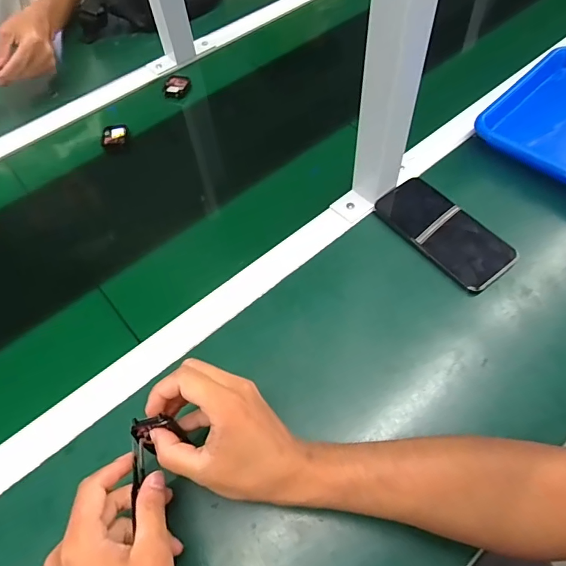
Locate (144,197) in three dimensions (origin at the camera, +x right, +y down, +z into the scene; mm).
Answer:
(-320, -199, 1005)

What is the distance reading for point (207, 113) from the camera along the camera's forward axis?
0.794 meters

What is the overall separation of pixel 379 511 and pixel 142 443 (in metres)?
0.186

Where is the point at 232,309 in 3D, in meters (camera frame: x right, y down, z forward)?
(-0.055, 0.029, 0.469)

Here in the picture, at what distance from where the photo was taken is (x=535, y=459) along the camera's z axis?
315 mm

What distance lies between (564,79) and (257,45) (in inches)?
27.32

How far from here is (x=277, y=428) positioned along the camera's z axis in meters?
0.329

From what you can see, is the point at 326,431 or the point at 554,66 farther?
the point at 554,66

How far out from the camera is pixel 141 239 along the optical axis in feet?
3.397

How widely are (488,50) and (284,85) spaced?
1.788ft

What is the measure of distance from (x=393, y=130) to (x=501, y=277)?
0.192 meters

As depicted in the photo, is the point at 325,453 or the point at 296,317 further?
the point at 296,317

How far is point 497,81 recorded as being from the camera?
0.657 metres

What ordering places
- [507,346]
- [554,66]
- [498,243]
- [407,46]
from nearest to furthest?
[407,46], [507,346], [498,243], [554,66]

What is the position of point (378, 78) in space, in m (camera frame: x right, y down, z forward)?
(0.089, -0.191, 0.407)

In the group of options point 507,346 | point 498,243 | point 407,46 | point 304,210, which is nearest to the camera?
point 407,46

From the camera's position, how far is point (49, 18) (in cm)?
69.3

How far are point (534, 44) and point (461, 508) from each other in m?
0.798

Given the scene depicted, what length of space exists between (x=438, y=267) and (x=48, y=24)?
27.59 inches

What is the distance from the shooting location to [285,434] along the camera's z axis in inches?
13.03

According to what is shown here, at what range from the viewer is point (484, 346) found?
0.422 m

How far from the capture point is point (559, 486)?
29.3 cm

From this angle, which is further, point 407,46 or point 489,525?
point 407,46
